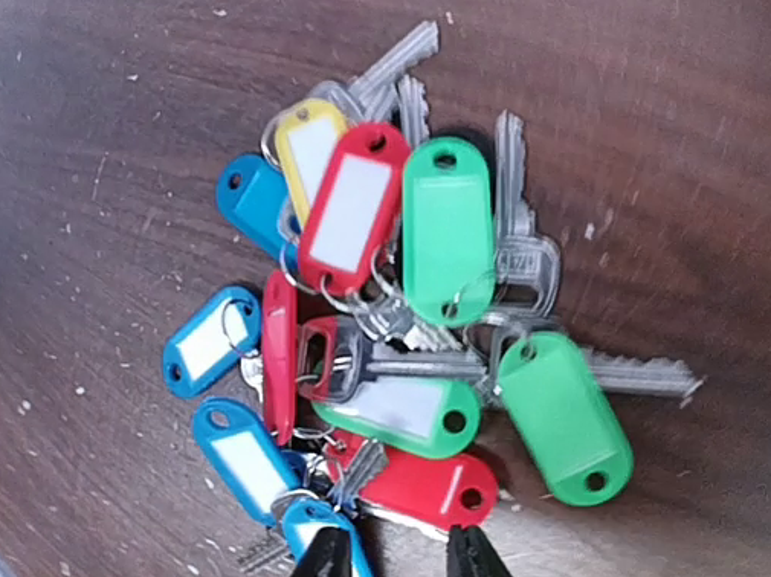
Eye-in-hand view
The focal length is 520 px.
(1) If this image were rotated 180 degrees, which side of the blue tag at 205,350 would the gripper be on, right or left?
1) right
2) left
Solution: 2)
(2) Seen from the camera, would moving leftward make the gripper's sideways miss of the blue tag at 205,350 worse?
1) no
2) yes
Solution: 1)
